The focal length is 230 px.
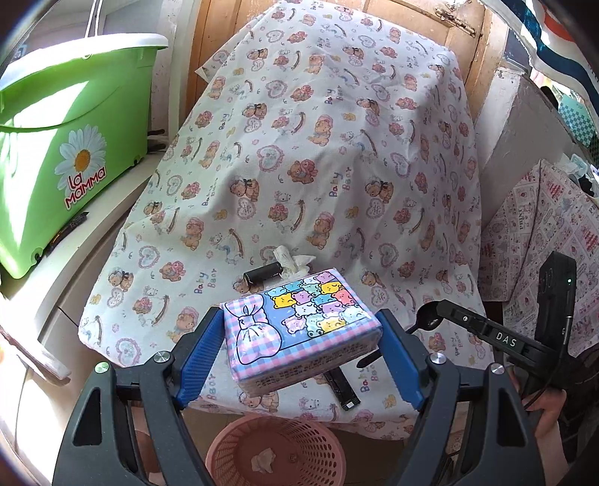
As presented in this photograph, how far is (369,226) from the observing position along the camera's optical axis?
0.976ft

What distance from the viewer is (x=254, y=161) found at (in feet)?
0.840

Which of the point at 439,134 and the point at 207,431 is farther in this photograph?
the point at 207,431

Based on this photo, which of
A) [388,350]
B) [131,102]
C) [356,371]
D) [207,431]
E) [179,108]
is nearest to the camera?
[388,350]

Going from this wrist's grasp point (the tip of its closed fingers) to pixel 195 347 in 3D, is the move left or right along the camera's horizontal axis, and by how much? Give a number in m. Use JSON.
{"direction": "left", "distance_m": 0.040}

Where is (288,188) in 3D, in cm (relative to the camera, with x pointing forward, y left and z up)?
(27.0, 1.2, 7.3)

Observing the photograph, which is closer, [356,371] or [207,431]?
[356,371]

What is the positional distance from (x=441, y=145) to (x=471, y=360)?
0.345 metres

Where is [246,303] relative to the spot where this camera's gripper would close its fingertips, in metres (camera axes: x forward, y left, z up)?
(-0.016, 0.026, 0.007)

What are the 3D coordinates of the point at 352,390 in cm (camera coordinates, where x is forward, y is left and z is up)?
(19.9, -5.5, -14.5)

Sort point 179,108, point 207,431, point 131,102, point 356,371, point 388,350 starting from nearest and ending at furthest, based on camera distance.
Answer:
point 388,350
point 356,371
point 131,102
point 179,108
point 207,431

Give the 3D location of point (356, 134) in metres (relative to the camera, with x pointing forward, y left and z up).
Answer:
(0.249, -0.071, 0.140)

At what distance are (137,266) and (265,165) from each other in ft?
0.683

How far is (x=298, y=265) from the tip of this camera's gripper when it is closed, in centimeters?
15.1

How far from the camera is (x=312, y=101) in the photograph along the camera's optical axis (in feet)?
0.862

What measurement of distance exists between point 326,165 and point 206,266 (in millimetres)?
191

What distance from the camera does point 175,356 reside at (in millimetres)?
71

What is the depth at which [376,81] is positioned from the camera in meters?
0.276

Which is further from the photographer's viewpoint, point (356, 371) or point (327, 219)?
point (327, 219)

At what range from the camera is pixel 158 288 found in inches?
9.24

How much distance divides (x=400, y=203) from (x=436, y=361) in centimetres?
24.9

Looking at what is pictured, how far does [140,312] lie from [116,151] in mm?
303

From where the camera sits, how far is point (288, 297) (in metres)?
0.116

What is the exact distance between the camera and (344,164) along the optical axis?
0.254m

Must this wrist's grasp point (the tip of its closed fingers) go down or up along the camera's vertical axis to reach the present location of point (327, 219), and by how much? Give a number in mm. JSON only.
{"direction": "up", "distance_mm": 72}

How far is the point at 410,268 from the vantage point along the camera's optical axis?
0.322 meters

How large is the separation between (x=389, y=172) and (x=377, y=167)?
0.017 meters
